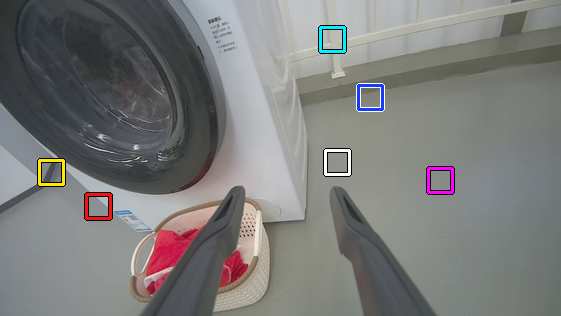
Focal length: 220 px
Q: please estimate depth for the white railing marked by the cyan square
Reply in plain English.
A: The image puts the white railing marked by the cyan square at a depth of 108.5cm.
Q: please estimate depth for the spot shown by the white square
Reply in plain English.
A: The image puts the spot shown by the white square at a depth of 77.6cm.
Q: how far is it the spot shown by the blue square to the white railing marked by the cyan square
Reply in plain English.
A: The white railing marked by the cyan square lies at a distance from the spot shown by the blue square of about 35.0cm.
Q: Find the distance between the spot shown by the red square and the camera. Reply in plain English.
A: The range from the camera to the spot shown by the red square is 102.2cm.
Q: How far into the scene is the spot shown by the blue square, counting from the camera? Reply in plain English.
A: The depth of the spot shown by the blue square is 108.3cm.
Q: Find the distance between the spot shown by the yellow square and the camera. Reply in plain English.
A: In camera coordinates, the spot shown by the yellow square has a depth of 153.5cm.
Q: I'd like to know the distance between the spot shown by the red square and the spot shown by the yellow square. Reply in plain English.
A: The straight-line distance between the spot shown by the red square and the spot shown by the yellow square is 97.0cm.
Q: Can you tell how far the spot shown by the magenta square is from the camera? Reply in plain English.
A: The spot shown by the magenta square is at a depth of 58.7cm.
